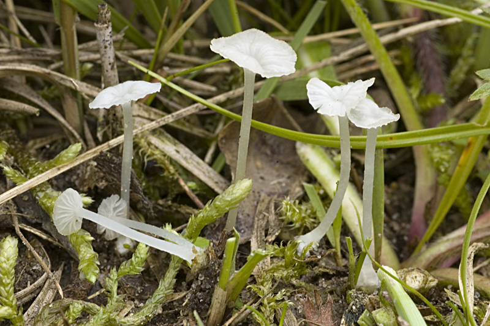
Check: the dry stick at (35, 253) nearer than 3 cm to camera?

No

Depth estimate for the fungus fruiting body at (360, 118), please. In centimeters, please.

Approximately 7.8 cm

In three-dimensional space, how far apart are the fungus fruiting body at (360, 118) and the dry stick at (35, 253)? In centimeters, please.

Approximately 4.8 cm

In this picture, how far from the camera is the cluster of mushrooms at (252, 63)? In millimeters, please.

Approximately 76 mm

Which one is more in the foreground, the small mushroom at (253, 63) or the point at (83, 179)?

The small mushroom at (253, 63)

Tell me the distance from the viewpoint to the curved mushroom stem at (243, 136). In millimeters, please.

Approximately 85 mm

